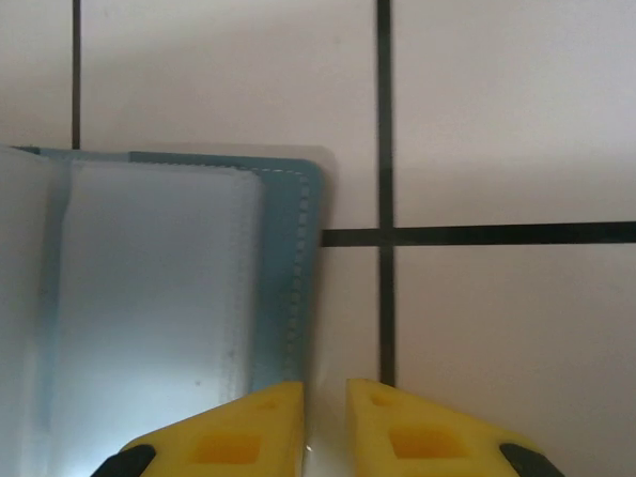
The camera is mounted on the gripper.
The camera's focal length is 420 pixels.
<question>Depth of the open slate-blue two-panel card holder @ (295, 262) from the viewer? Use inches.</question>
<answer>3.8 in.</answer>
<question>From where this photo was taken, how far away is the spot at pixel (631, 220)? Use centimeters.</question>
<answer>7.5 cm.</answer>
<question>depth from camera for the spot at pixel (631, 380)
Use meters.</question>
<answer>0.074 m.</answer>
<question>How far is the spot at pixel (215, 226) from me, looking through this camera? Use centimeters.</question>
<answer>9.8 cm.</answer>
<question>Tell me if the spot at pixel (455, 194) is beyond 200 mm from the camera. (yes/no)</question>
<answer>No.</answer>
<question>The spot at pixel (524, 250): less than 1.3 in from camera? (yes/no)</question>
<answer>No.</answer>
